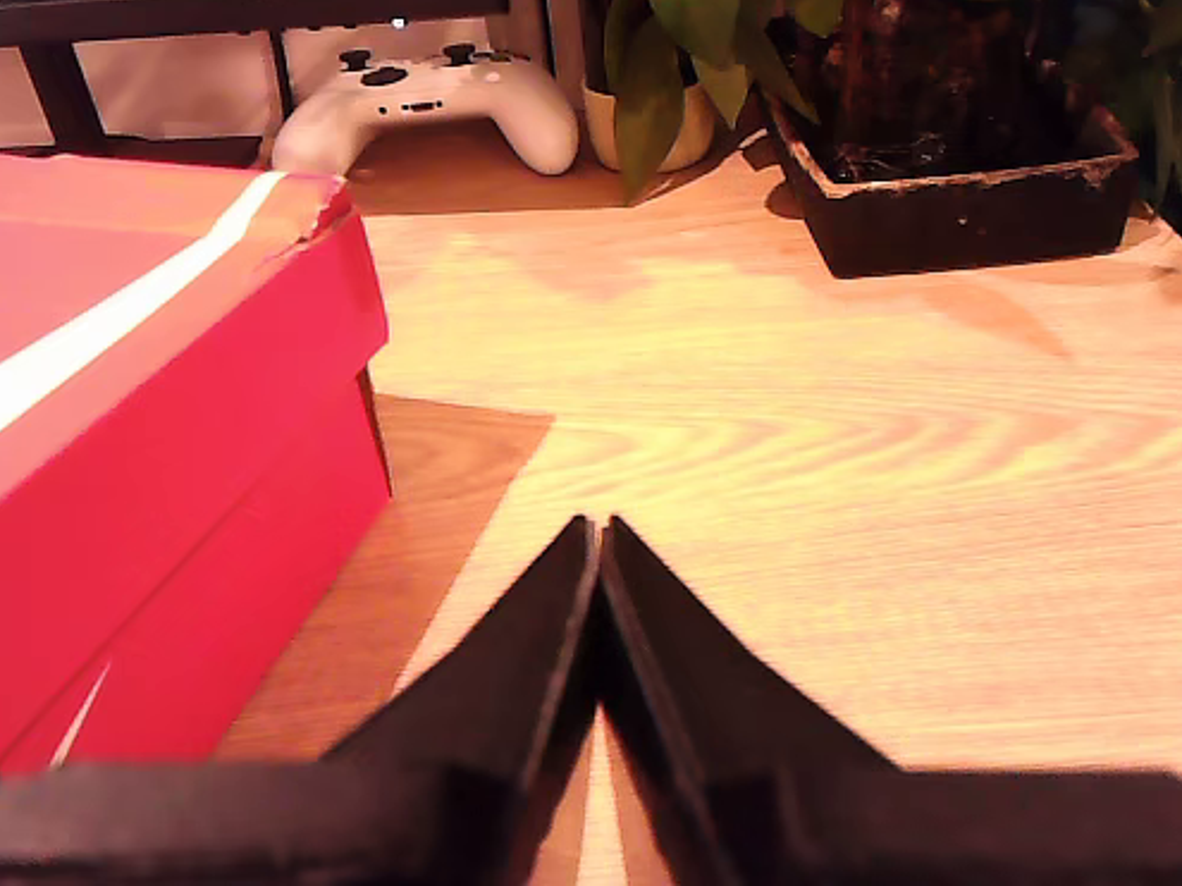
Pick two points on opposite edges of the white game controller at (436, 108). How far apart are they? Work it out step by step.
True size ≈ 14.1 cm
Edge pixels: (297, 108), (569, 108)
Apparent size = 569 - 297 = 272 px
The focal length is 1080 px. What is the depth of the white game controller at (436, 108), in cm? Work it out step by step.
Distance from the camera = focal length · true size / apparent size = 1080 · 14.1 / 272 = 56.0 cm
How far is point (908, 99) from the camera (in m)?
0.477
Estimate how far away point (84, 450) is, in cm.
20.9
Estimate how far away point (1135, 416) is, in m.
0.348
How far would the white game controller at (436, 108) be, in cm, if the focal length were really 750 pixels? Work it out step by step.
Distance from the camera = focal length · true size / apparent size = 750 · 14.1 / 272 = 38.9 cm
